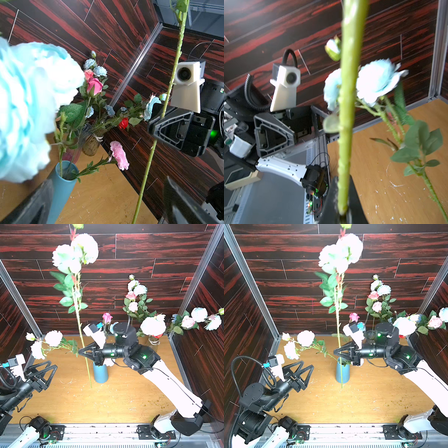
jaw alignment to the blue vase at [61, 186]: 11 cm to the left, 22 cm down.
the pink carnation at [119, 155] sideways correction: 4 cm to the right.
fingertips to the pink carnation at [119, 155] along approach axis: 17 cm.
